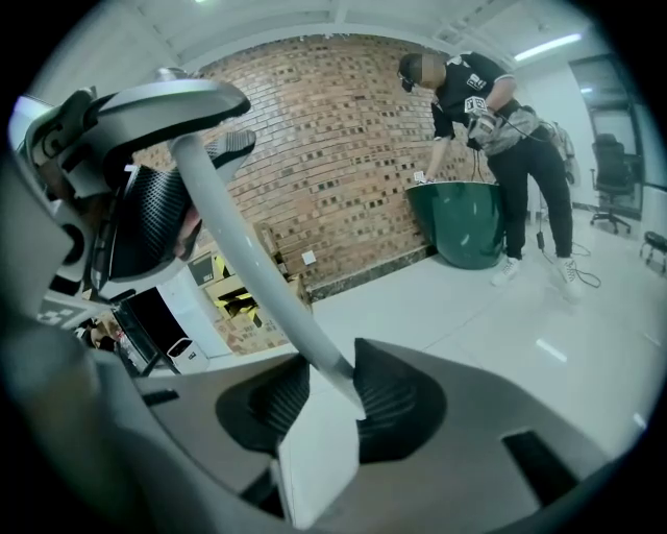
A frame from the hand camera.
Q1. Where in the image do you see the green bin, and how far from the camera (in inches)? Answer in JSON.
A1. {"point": [469, 224], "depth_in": 29.9}

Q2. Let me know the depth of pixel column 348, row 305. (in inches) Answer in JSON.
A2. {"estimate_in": 45.0}

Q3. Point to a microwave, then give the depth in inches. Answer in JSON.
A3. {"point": null, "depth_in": null}

